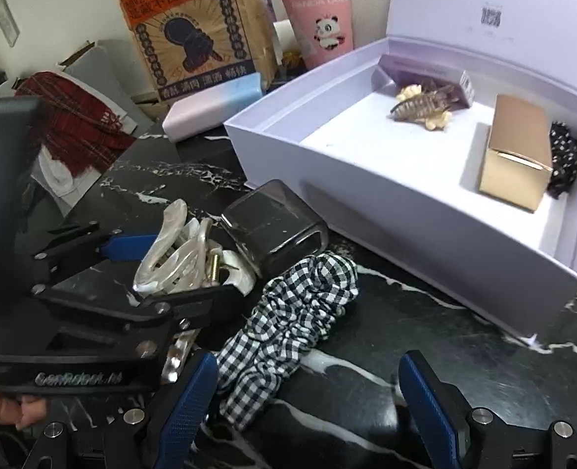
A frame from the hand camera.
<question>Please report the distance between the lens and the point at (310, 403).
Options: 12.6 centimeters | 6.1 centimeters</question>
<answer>12.6 centimeters</answer>
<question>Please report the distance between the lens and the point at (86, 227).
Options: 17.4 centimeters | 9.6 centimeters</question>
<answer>17.4 centimeters</answer>
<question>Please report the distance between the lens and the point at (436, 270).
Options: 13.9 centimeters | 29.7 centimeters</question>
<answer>13.9 centimeters</answer>
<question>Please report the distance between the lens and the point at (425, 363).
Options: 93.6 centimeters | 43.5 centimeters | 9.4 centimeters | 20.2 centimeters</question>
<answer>9.4 centimeters</answer>
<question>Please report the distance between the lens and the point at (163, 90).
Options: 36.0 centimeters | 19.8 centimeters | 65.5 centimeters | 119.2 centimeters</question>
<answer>36.0 centimeters</answer>
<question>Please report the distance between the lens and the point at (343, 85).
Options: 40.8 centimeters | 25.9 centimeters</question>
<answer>25.9 centimeters</answer>
